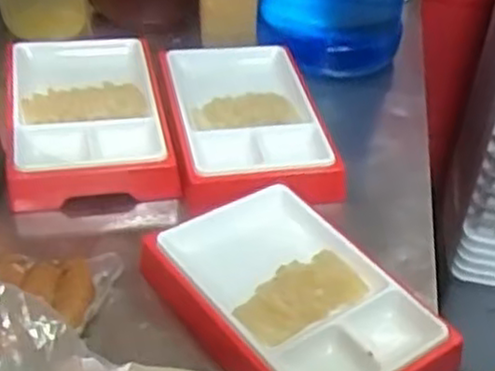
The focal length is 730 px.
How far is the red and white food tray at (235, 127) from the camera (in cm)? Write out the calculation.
Edges: (177, 155), (340, 155)
Physical span ≈ 20.0 cm
Apparent span = 340 - 177 = 163 px
Distance = focal length · physical span / apparent span = 730 · 20.0 / 163 = 89.6 cm
